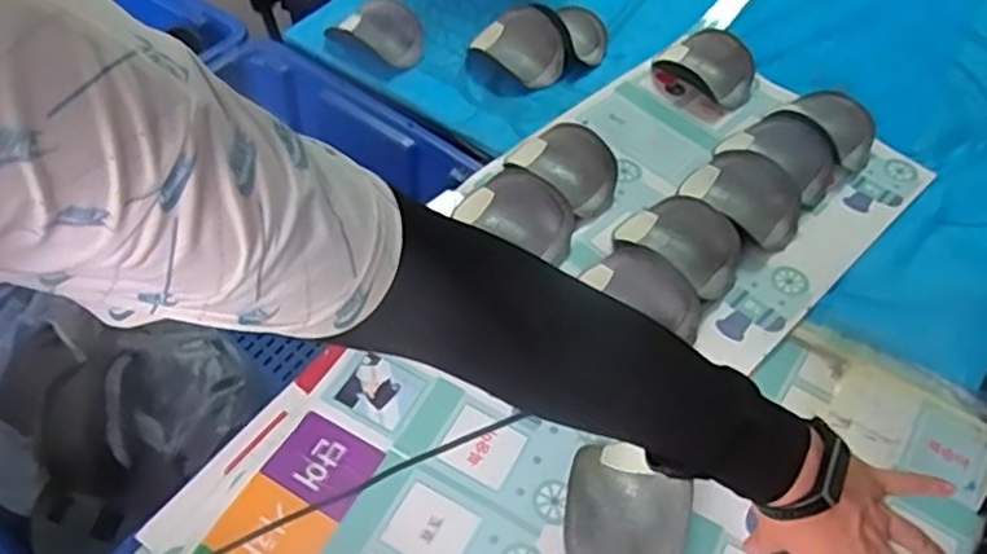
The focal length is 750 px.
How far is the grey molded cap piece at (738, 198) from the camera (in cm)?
86.4
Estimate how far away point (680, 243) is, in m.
0.80
